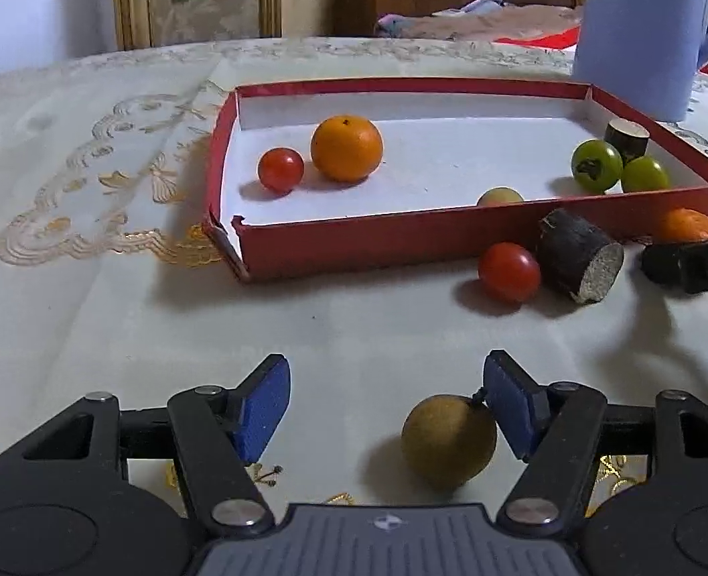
<question>Work out how far the spot at pixel (494, 345) is from the camera's viewpoint.</question>
<answer>approximately 19.5 cm</answer>
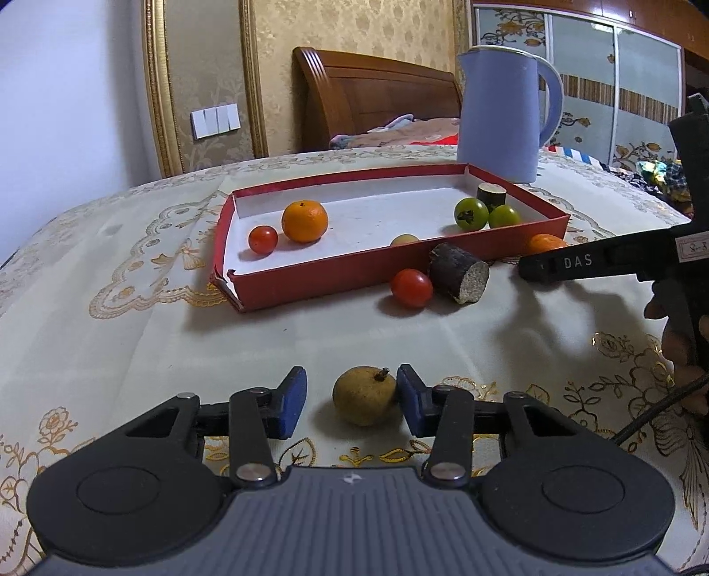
<question>Work out how far the spot at pixel (493, 455) is from the camera's viewpoint.</question>
<answer>approximately 12.5 cm</answer>
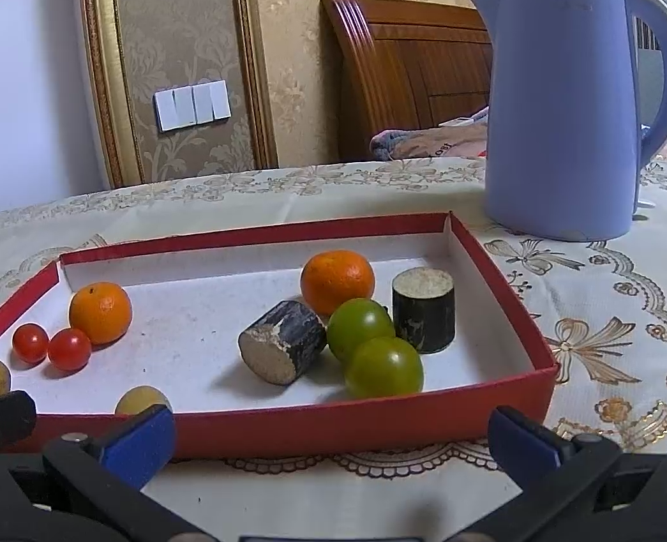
<question>Work out how far the spot at pixel (384, 258) is from the camera's viewpoint.</question>
<answer>approximately 34.8 cm</answer>
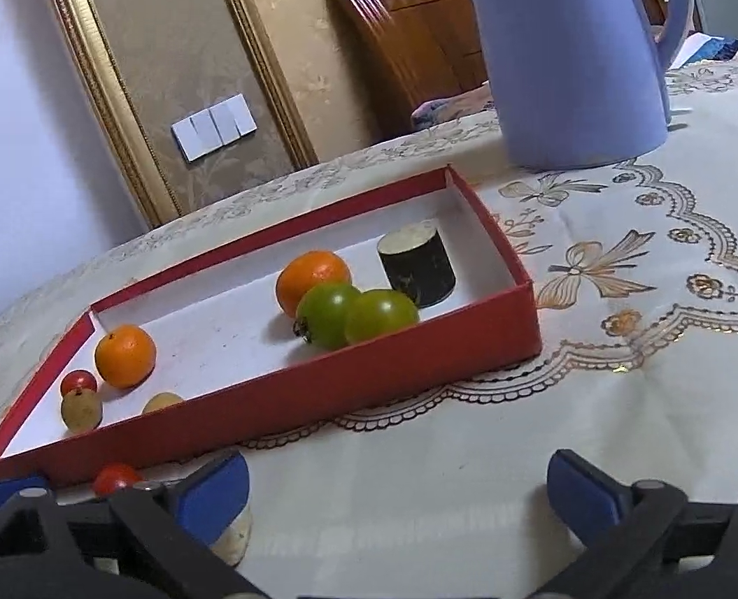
<question>Work out how far the spot at pixel (656, 217) is from the camera's viewpoint.</question>
<answer>approximately 26.6 cm</answer>
